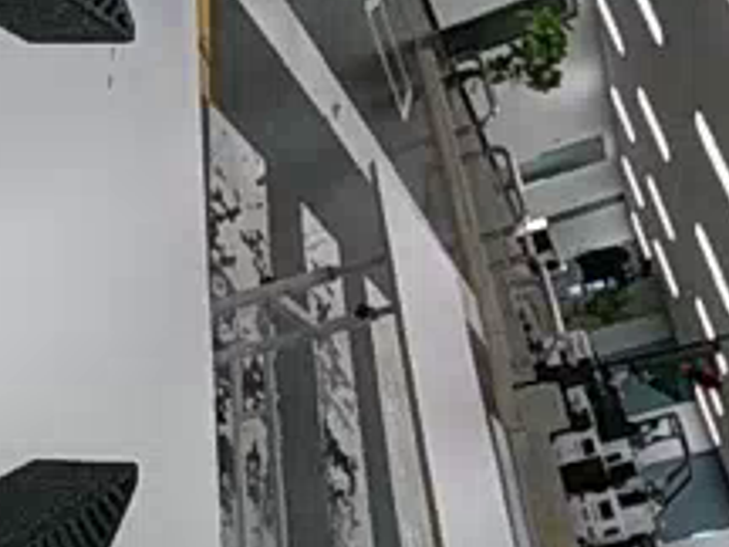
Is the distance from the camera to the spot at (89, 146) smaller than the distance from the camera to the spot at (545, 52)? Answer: Yep.
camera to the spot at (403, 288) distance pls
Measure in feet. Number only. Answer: 4.5
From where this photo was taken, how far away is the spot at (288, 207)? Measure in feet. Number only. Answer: 10.2
